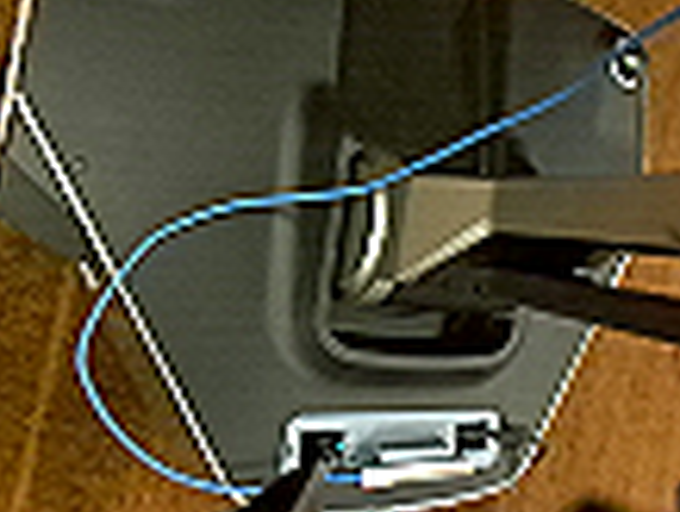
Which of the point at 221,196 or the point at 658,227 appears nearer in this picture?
the point at 658,227

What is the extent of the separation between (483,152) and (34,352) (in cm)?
55.3

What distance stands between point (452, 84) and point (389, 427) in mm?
350

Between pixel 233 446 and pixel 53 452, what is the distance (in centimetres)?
37.4

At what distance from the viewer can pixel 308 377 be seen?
463 millimetres

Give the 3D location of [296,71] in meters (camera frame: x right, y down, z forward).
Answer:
(-0.035, -0.151, 0.470)

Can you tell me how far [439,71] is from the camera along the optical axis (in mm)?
577

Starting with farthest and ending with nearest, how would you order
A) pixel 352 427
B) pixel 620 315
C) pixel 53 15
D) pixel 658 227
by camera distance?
pixel 352 427
pixel 53 15
pixel 620 315
pixel 658 227

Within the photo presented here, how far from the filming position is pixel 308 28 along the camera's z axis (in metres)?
0.48

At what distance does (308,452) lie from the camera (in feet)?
1.52

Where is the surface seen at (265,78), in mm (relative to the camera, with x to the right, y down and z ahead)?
(-58, -142, 460)

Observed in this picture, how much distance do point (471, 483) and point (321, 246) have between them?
0.28 metres

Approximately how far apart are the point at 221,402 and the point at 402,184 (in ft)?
0.69

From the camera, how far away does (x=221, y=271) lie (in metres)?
0.43

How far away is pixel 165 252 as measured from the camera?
1.385ft

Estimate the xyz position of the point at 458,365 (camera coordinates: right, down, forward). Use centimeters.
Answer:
(10.7, 9.9, 50.2)

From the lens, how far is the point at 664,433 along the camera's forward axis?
1.21 metres

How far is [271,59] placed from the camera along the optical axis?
46.3 cm

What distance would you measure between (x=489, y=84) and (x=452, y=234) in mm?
306

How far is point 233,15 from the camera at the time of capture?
0.45 meters

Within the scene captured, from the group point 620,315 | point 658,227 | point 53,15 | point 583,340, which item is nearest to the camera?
point 658,227

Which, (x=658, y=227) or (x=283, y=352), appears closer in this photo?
(x=658, y=227)

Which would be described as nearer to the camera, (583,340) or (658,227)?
(658,227)
